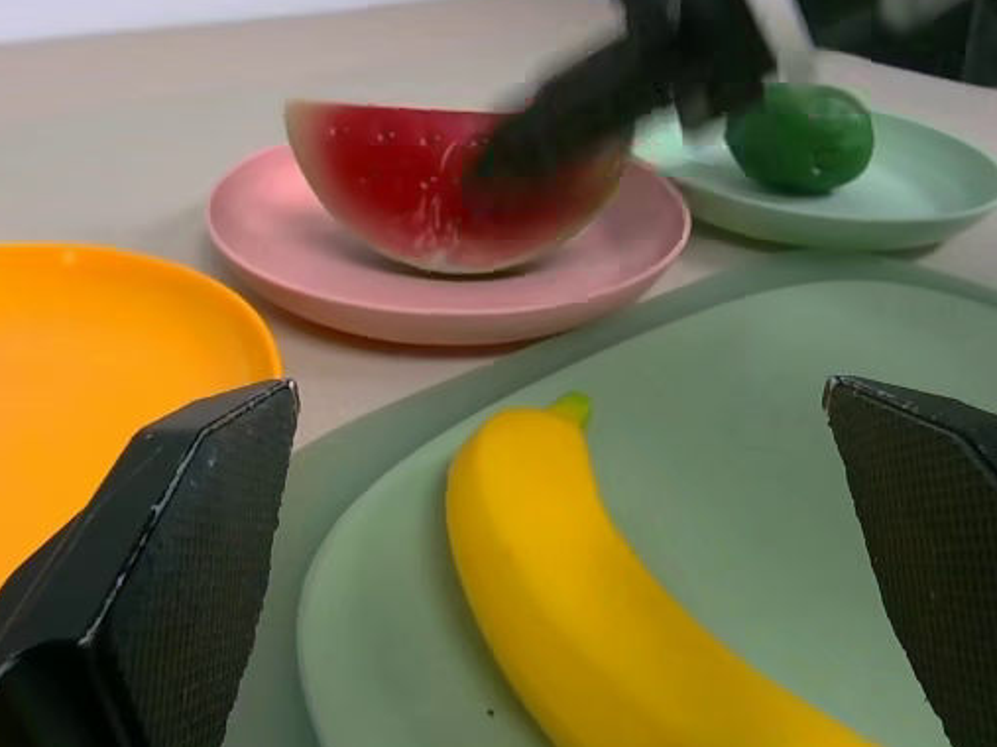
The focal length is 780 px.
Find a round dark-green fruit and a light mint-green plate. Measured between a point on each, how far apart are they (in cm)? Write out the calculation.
Round dark-green fruit: pixel (805, 134), depth ≈ 37.3 cm
Light mint-green plate: pixel (938, 197), depth ≈ 39.7 cm
Gap across the image ≈ 8.4 cm
Depth gap = 39.7 − 37.3 = 2.4 cm
Distance = √(gap across the image² + depth gap²) = √(8.4² + 2.4²) = 8.7 cm
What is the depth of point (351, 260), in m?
0.32
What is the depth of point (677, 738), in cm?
12.4
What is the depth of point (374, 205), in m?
0.28
